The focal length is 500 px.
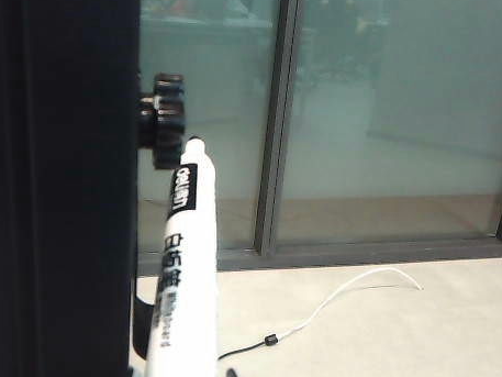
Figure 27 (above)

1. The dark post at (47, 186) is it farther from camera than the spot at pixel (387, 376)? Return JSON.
{"result": false}
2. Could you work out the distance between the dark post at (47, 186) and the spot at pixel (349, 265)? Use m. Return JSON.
{"result_m": 1.92}
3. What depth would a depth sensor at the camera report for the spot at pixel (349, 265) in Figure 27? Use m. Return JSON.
{"result_m": 1.95}
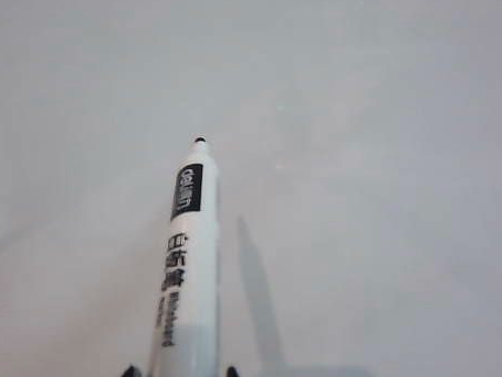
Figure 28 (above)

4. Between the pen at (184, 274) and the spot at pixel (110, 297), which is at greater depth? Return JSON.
{"result": "spot at pixel (110, 297)"}
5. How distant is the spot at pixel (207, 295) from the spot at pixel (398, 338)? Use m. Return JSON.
{"result_m": 0.23}
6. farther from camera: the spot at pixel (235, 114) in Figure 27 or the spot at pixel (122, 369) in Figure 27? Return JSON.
{"result": "spot at pixel (235, 114) in Figure 27"}
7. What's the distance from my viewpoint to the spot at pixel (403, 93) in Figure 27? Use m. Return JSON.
{"result_m": 1.71}
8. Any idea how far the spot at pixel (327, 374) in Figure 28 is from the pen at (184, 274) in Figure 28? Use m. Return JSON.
{"result_m": 0.24}
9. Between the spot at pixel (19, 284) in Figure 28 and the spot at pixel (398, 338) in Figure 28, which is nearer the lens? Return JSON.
{"result": "spot at pixel (398, 338) in Figure 28"}
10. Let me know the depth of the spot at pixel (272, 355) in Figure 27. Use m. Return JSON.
{"result_m": 1.43}
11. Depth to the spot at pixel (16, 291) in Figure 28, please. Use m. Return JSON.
{"result_m": 0.48}
